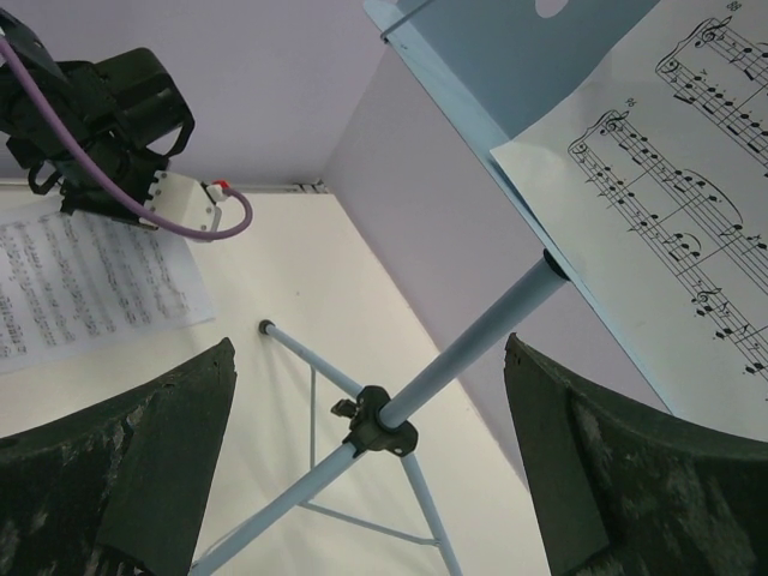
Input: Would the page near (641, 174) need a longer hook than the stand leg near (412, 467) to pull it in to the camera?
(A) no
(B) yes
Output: A
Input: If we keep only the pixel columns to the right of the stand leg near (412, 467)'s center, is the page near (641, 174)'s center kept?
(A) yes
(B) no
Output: A
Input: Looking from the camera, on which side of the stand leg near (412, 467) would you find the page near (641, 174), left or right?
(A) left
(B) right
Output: B
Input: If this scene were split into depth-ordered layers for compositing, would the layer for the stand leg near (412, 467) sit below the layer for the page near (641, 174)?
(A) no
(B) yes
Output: B
